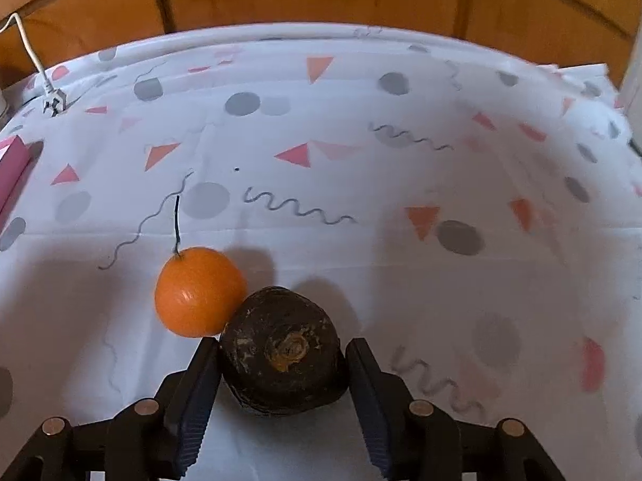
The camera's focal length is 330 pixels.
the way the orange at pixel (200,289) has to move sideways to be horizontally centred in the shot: right.
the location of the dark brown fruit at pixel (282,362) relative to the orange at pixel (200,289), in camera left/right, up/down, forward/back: 33 mm to the right, 24 mm down and 18 mm back
